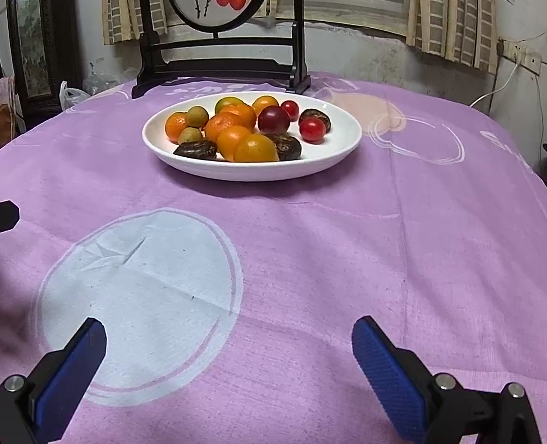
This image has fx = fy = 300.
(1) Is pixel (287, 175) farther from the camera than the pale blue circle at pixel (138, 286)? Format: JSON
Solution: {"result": true}
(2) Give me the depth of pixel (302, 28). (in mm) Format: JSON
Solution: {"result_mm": 448}
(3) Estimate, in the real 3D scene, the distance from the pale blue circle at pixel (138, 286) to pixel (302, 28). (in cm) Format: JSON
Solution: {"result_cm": 49.9}
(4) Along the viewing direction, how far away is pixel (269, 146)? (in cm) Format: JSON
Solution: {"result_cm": 24.6}
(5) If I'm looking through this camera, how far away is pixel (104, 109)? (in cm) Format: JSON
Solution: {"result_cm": 47.0}
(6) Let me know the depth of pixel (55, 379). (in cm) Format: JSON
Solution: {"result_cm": 5.7}
